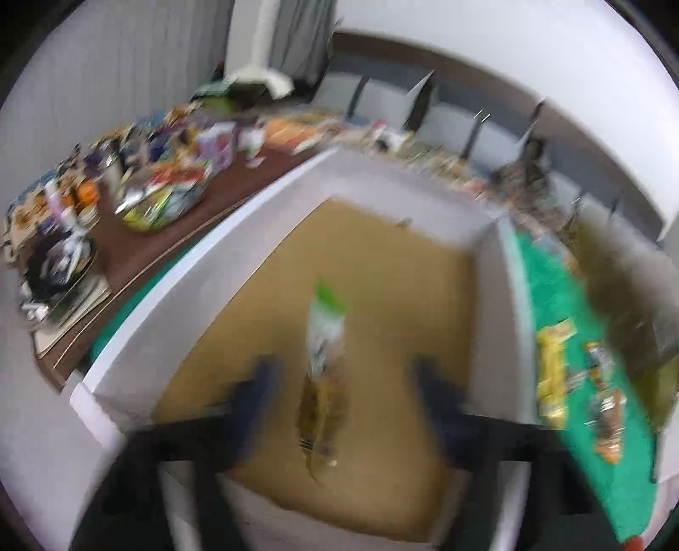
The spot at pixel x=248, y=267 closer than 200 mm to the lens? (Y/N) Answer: N.
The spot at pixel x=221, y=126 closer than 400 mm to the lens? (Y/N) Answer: N.
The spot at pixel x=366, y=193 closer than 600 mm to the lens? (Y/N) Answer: Y.
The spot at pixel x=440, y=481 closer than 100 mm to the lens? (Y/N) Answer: N.
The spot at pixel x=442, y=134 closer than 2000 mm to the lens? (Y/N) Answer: Y.
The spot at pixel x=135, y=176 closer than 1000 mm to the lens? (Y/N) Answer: Y.
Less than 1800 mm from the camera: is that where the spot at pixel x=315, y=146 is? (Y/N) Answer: Y.
